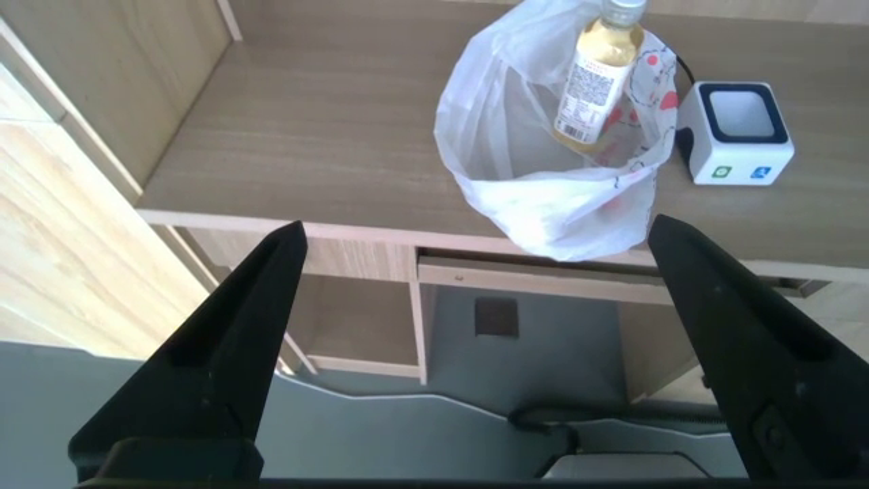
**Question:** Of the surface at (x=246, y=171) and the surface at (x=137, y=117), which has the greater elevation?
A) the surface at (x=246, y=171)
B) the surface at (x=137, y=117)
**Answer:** B

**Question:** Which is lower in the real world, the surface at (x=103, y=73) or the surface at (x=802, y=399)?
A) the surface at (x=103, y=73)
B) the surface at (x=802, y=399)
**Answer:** A

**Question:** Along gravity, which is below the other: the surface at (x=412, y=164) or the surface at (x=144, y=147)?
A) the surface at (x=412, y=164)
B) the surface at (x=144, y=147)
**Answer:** A

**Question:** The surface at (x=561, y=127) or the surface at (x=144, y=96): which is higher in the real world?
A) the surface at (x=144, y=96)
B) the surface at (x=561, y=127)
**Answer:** A

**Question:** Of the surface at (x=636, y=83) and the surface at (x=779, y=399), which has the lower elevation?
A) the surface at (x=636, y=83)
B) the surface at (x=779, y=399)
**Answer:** A

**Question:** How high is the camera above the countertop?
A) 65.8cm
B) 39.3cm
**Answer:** B

